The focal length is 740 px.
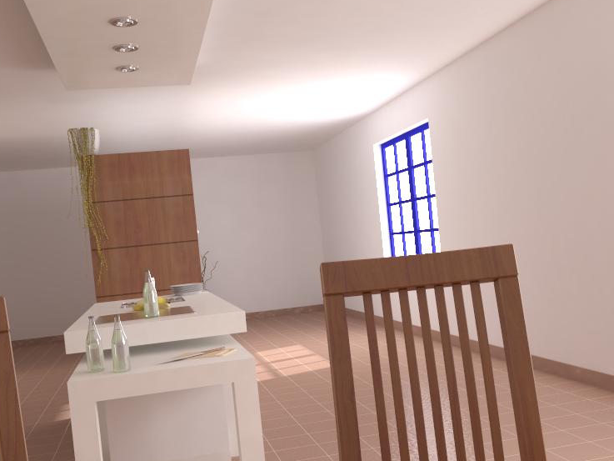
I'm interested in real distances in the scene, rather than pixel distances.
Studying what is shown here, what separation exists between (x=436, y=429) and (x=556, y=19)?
4176 millimetres

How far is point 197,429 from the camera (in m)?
3.43

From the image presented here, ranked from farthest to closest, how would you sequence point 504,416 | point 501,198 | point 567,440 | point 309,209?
point 309,209 > point 501,198 > point 504,416 > point 567,440

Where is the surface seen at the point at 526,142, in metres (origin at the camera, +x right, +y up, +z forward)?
(1.56, 0.62, 5.24)

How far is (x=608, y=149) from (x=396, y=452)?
2178 millimetres

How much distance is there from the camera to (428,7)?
4.73 metres

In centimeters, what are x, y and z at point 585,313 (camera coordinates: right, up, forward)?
(179, -53, 471)

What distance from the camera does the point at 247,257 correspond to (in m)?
11.3

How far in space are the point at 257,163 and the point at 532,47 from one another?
672 centimetres

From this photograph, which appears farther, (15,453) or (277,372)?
(277,372)

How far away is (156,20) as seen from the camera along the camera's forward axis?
13.2 ft

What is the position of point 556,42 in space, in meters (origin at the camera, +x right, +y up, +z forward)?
(1.61, 1.21, 4.78)

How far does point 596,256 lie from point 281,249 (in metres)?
7.22

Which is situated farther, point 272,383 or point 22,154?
point 22,154

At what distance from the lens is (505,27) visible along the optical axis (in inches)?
211

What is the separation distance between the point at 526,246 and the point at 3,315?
4720 millimetres

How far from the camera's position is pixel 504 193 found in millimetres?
5634

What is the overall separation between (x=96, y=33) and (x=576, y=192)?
3058 millimetres

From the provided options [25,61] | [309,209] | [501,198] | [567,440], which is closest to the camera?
[567,440]

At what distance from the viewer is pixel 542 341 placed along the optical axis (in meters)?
5.26

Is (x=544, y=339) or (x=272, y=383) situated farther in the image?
(x=272, y=383)

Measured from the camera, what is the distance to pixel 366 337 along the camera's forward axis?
798 cm

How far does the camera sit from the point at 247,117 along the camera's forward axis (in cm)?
810
